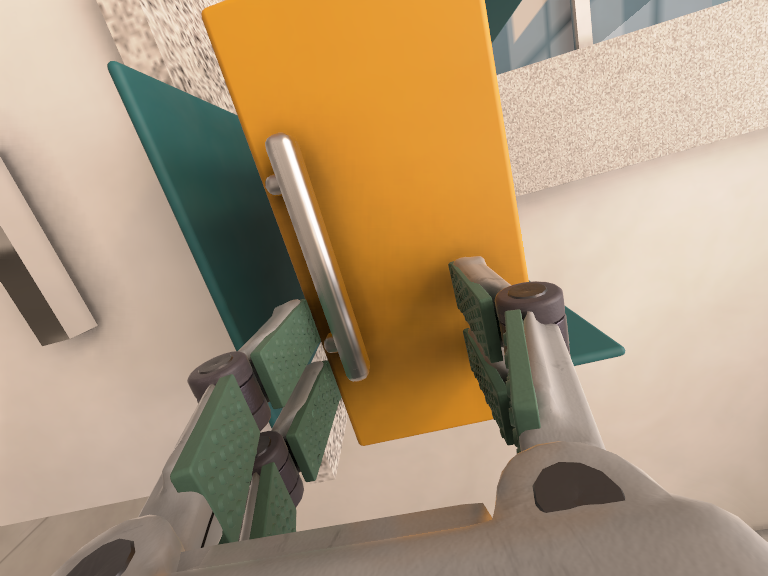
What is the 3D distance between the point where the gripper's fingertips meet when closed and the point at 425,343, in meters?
0.030

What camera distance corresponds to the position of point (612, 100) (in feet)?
2.327

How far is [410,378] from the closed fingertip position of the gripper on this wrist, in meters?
0.037

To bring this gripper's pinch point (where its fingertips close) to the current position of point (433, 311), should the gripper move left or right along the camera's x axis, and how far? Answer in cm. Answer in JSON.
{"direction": "right", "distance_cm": 2.0}

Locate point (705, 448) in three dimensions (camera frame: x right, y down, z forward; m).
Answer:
(1.079, 0.539, 1.102)

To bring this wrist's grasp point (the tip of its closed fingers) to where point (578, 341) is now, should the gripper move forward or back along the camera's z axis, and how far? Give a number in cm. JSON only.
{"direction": "forward", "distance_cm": 11.9}

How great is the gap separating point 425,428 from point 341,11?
0.585ft

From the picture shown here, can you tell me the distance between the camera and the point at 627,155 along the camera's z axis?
0.741 metres

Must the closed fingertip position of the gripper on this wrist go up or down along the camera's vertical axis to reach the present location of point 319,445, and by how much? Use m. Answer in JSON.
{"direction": "down", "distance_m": 0.031}

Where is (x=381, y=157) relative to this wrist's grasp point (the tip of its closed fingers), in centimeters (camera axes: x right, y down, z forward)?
(-0.3, -7.6, 0.1)

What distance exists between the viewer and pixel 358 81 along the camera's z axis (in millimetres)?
120

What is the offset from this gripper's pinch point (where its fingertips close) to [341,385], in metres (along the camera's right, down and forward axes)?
(-0.023, 0.022, 0.033)

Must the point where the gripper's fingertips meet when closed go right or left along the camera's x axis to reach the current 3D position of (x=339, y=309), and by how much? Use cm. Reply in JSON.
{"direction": "left", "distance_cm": 2.0}

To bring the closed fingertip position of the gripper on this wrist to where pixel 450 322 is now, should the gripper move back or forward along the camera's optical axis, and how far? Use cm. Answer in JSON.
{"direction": "forward", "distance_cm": 2.1}

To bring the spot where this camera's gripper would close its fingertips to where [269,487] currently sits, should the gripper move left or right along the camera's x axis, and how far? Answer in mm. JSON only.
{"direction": "left", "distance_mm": 32}

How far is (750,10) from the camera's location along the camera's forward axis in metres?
0.655

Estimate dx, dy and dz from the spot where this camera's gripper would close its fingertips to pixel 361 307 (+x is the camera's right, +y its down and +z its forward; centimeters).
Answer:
(-1.3, -1.6, 2.0)

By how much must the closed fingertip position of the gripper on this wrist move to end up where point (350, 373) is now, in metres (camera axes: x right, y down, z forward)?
(-0.016, 0.010, 0.009)

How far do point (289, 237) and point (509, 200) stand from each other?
3.60 inches
